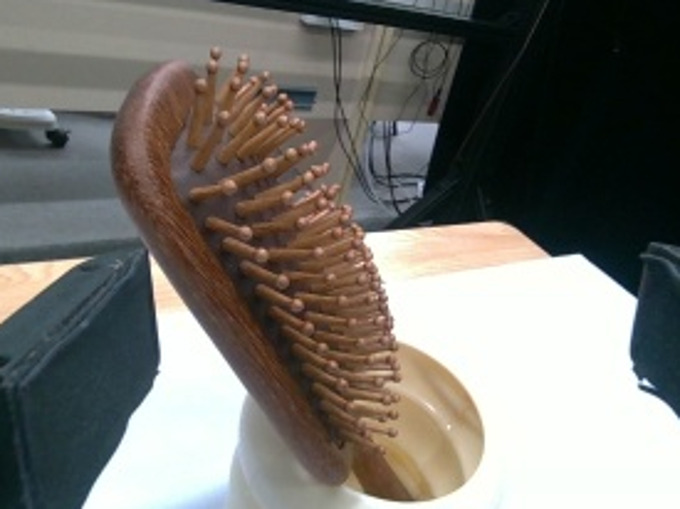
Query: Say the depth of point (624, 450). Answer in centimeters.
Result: 35 cm
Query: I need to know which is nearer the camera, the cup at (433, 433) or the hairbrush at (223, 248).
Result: the hairbrush
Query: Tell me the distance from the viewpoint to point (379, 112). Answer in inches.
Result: 65 in
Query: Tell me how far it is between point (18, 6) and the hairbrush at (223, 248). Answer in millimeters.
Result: 1253 mm
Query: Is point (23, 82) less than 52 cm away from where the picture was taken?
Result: no
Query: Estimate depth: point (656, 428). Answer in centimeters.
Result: 37 cm
